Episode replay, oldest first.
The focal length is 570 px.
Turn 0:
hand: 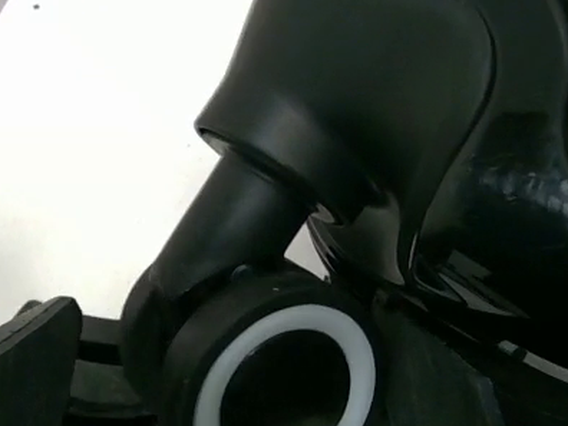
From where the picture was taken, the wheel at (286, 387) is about 0.116m away.
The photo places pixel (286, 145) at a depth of 0.122m.
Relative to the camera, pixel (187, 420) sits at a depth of 0.109m.
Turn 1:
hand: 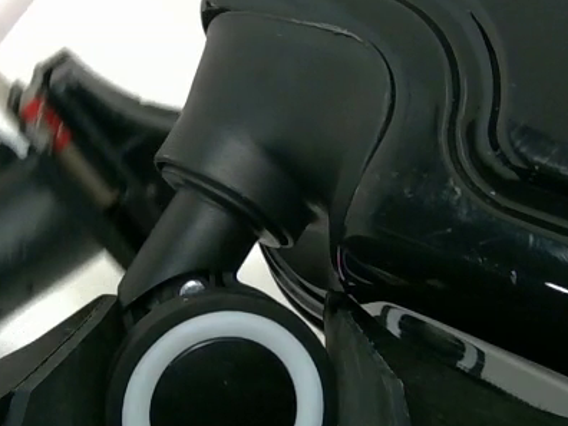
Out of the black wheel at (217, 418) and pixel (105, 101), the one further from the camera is pixel (105, 101).
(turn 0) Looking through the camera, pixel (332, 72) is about 0.122m away.
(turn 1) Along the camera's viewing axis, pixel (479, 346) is 0.113m out.
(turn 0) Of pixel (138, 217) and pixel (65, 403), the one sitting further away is pixel (138, 217).
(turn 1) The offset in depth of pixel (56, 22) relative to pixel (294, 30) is 0.476m.
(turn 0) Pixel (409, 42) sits 0.116m from the camera.
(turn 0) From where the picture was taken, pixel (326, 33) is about 0.122m away.
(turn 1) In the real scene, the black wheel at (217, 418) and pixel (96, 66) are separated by 0.495m, point to point.
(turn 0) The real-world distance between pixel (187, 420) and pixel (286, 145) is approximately 0.060m.
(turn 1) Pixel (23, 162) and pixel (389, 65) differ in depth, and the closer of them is pixel (389, 65).
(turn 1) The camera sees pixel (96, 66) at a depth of 0.541m.
